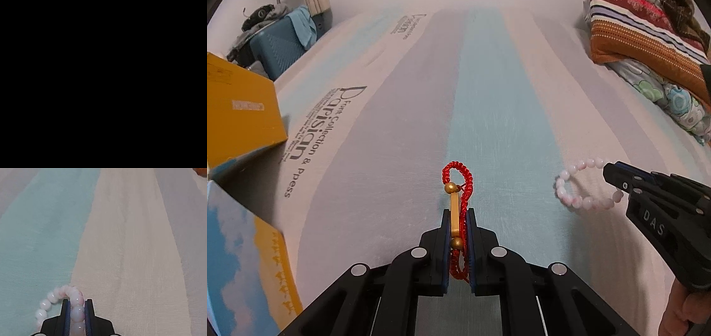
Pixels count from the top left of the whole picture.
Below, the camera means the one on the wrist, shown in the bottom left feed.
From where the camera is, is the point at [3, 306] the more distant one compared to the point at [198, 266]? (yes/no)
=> No.
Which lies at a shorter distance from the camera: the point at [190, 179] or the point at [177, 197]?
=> Between the point at [190, 179] and the point at [177, 197], the one that comes first in depth is the point at [177, 197].
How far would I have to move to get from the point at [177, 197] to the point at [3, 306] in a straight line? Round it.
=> Between the point at [177, 197] and the point at [3, 306], the distance is 16 in.
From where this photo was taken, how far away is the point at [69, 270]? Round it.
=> From the viewpoint of this photo, the point at [69, 270] is 8 in away.
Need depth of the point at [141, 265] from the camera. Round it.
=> The point at [141, 265] is at a depth of 9 in.
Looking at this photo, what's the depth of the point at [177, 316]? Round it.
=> In this image, the depth of the point at [177, 316] is roughly 7 in.
